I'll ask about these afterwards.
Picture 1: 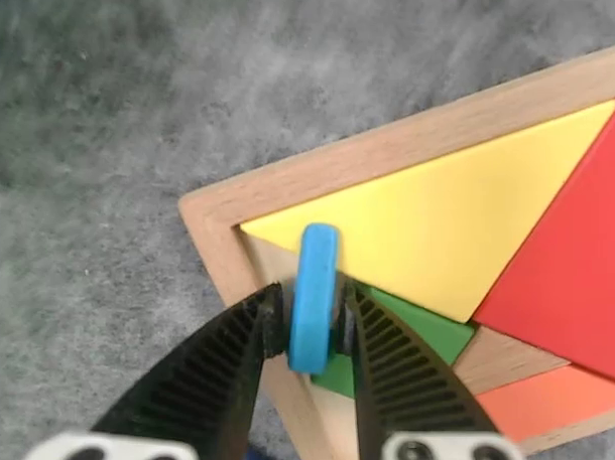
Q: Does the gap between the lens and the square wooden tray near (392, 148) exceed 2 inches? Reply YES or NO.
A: YES.
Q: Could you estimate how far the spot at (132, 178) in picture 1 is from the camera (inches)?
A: 4.6
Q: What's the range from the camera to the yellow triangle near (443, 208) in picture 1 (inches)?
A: 4.6
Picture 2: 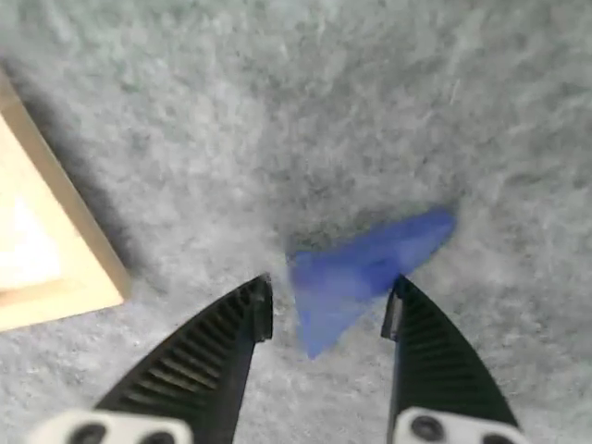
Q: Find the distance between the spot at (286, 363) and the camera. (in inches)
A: 5.8
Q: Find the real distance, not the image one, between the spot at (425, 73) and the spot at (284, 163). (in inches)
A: 1.5
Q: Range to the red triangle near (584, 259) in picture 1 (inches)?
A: 5.0
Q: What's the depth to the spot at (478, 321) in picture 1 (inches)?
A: 5.1
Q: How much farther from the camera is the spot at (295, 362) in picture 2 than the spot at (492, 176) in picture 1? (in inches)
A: 1.2
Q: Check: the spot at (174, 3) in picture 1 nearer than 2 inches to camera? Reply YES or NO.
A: NO.
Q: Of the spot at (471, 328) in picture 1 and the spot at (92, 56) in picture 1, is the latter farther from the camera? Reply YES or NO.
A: NO.
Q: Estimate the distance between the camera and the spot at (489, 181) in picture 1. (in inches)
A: 4.5
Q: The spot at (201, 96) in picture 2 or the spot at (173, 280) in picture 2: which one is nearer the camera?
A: spot at (201, 96) in picture 2
